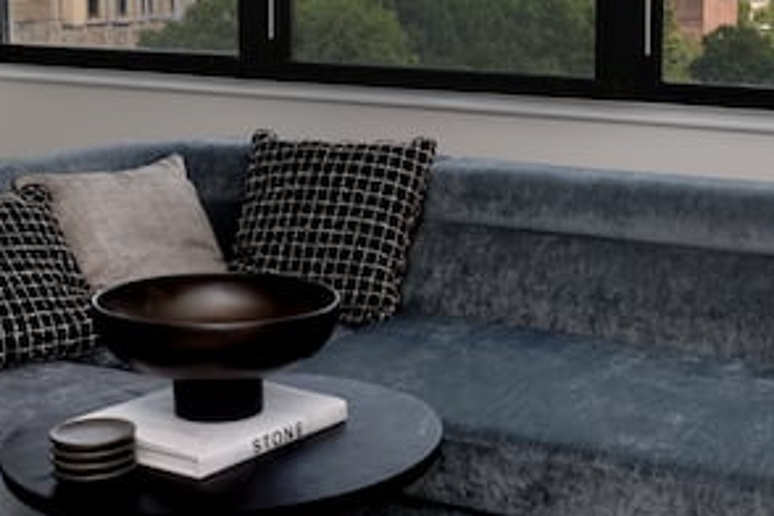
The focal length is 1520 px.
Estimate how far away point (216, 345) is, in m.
2.06
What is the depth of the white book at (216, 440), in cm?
203.0
